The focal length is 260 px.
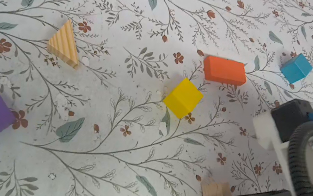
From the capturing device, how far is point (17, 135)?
25.1 centimetres

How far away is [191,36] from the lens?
1.254ft

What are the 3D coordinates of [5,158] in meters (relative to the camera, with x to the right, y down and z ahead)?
(-0.139, 0.052, 0.241)

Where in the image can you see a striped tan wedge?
(63,43)

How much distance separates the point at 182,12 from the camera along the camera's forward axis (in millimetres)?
390

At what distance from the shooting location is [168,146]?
310mm

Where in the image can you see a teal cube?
[295, 68]

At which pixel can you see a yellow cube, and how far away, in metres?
[183,98], 0.305 metres

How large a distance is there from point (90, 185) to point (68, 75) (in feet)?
0.372

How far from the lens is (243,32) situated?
0.429m

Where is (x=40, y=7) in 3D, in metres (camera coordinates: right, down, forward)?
(-0.135, -0.098, 0.303)

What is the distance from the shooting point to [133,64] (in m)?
0.327

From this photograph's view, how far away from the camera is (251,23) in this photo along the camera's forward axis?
0.445m

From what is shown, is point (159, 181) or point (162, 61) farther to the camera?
point (162, 61)

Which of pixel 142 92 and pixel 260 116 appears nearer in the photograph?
pixel 260 116

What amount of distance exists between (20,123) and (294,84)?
410 mm

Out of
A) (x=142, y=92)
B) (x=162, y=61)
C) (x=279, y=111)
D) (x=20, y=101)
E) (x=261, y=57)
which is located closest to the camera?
(x=279, y=111)

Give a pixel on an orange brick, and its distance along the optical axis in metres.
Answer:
(224, 71), 0.365 metres

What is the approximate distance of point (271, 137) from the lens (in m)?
0.235

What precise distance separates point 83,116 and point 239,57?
25.6 centimetres

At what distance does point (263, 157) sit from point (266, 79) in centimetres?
12.1
